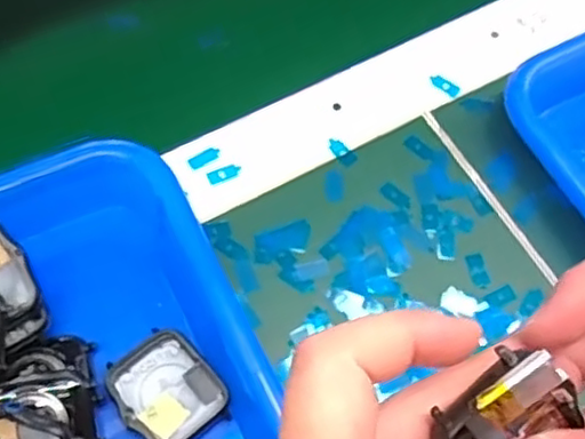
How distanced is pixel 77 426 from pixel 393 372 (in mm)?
159

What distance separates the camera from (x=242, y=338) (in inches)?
11.37

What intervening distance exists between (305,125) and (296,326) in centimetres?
10.4

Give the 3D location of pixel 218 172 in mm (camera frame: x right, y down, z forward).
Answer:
(-35, -22, 352)

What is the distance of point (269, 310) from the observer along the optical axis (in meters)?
0.32

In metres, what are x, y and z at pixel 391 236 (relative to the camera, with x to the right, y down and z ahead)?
(0.046, 0.008, 0.339)

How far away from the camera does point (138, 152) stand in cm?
32.0

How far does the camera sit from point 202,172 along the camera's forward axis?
1.153 feet

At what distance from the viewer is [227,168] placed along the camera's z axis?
35.3cm

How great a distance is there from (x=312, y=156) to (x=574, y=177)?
121mm

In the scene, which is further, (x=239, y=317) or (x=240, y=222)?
(x=240, y=222)

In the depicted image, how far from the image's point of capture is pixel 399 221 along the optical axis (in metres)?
0.34

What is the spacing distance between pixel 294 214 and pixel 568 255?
0.423 feet

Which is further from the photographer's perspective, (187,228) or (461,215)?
(461,215)

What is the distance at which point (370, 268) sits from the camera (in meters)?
0.33

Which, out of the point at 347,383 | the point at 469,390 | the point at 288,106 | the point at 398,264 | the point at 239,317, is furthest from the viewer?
the point at 288,106

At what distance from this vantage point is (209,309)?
29.4 centimetres

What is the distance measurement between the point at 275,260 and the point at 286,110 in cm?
8.1

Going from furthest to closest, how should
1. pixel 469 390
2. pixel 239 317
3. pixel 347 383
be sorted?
pixel 239 317
pixel 469 390
pixel 347 383

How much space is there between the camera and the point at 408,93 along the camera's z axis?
0.38 m

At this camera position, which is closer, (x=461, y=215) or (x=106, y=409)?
(x=106, y=409)

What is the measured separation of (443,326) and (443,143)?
20.2 cm

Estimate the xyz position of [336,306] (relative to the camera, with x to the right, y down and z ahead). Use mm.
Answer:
(20, 39, 322)
